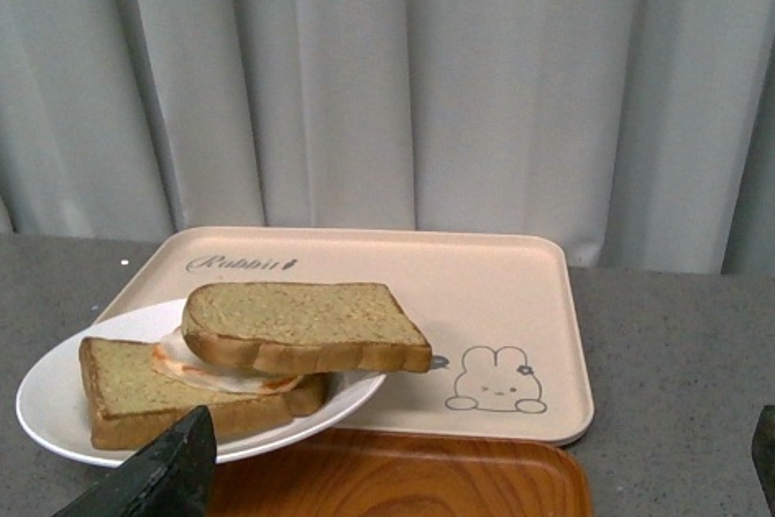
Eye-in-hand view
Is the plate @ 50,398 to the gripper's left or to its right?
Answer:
Left
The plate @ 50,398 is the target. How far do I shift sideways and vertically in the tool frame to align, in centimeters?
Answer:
23.3 centimetres left, 19.3 centimetres down
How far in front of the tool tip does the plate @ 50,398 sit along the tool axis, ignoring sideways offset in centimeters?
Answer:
22.8 centimetres
